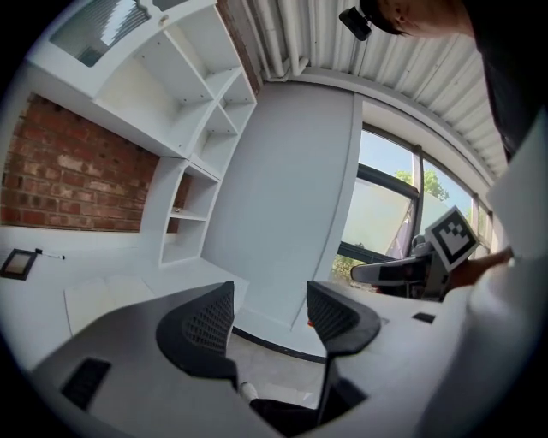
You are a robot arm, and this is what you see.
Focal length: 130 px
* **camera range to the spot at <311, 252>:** 930 millimetres
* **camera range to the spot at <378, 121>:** 1071 millimetres
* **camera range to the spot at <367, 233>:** 1169 millimetres
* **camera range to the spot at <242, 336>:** 958 millimetres
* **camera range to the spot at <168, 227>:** 739 millimetres
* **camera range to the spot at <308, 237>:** 942 millimetres
